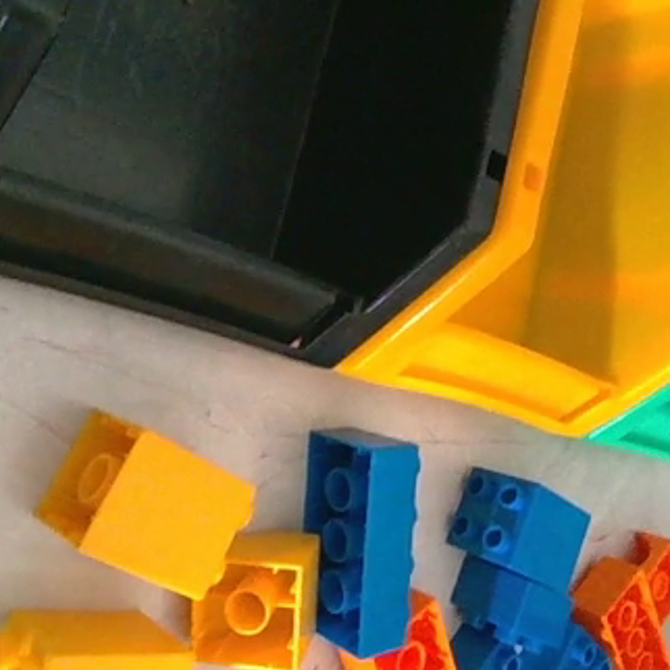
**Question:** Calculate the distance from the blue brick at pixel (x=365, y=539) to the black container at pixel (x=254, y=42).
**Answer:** Estimated: 15.3 cm.

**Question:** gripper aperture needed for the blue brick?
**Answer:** Something like 2.9 cm.

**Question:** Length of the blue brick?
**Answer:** Somewhere around 6.6 cm.

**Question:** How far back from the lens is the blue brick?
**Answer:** It's roughly 24.6 cm from the lens.

